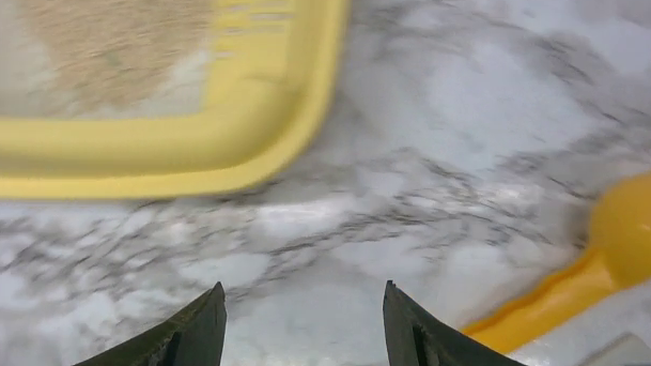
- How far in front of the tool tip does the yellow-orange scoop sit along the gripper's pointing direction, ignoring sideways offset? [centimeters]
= 5.9
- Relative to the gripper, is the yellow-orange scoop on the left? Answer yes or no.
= no
